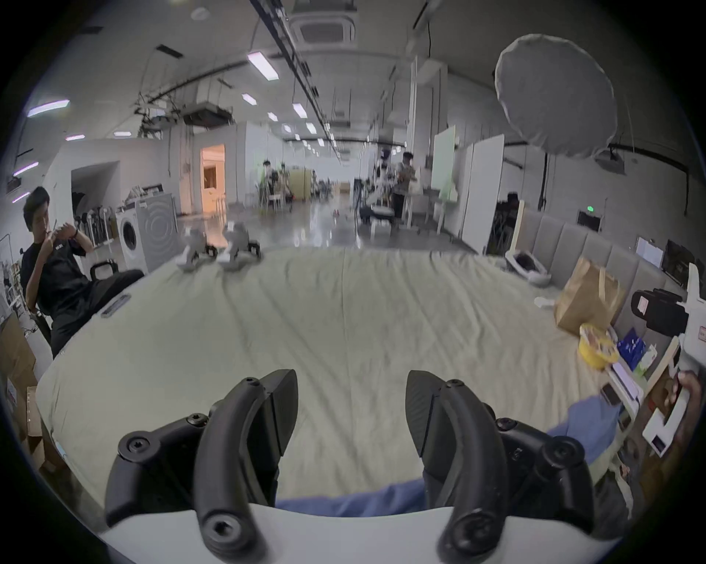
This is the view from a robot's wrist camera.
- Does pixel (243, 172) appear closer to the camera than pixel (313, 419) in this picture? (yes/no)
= no
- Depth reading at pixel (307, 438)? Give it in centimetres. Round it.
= 24
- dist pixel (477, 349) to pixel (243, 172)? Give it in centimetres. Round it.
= 731
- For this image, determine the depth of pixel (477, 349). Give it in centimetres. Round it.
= 41
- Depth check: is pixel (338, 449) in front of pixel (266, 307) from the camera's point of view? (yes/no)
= yes
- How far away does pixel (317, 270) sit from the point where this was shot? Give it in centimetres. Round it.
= 75
